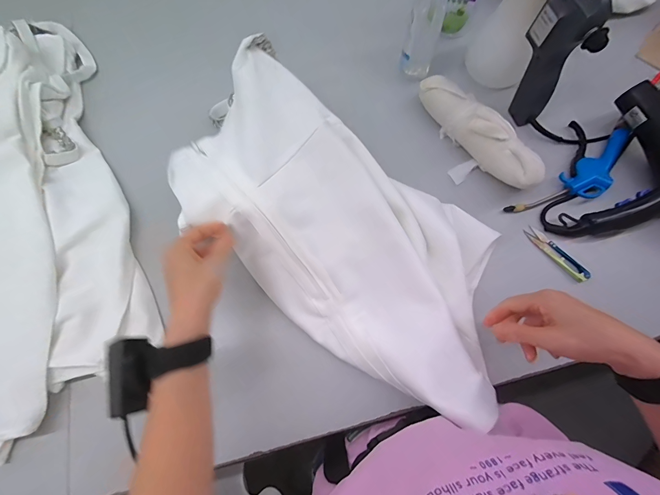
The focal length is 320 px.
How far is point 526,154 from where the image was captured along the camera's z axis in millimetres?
458

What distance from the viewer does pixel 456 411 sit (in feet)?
1.132

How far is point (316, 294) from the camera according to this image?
440 millimetres

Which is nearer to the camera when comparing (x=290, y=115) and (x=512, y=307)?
(x=512, y=307)

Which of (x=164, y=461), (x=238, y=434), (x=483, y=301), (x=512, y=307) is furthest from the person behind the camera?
(x=483, y=301)

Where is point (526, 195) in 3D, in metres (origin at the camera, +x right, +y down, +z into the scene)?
(0.310, -0.082, 0.496)

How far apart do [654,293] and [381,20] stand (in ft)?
7.347

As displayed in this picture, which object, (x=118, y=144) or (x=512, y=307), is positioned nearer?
(x=512, y=307)

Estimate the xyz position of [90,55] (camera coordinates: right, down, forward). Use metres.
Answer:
(-0.462, -0.369, 0.607)

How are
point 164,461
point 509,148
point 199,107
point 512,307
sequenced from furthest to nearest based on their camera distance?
point 199,107 > point 509,148 > point 512,307 > point 164,461

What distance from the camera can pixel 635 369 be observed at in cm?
27.7

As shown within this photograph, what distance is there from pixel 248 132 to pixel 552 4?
430 mm

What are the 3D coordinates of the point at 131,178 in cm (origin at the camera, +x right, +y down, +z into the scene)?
(-33.2, -11.5, 52.8)

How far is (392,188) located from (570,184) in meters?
0.298

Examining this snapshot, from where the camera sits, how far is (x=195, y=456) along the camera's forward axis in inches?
10.83

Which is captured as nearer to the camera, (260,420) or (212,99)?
(260,420)

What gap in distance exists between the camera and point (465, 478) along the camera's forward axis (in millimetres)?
217

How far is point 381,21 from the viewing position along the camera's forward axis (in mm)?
2088

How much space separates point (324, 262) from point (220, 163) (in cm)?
19.7

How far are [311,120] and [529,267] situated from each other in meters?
0.395

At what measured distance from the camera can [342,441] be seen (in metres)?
0.430

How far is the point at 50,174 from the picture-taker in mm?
512

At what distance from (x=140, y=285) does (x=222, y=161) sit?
221 mm
